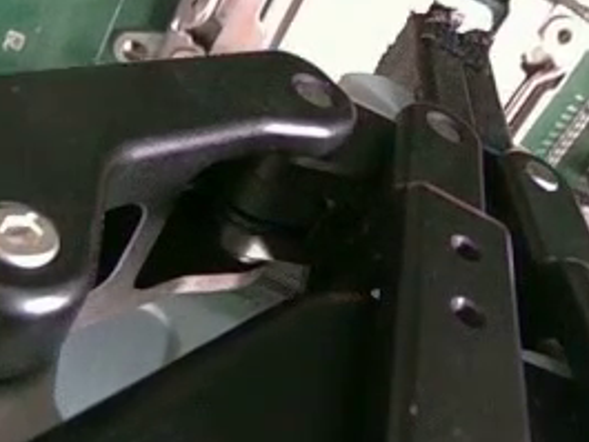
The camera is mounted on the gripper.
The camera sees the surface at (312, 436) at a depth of 74mm.
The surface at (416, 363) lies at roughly 75mm from the camera.
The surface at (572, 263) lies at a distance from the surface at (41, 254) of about 59mm.
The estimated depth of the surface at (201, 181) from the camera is 110mm.
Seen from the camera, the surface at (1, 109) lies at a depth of 85mm.
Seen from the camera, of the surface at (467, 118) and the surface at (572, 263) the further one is the surface at (467, 118).
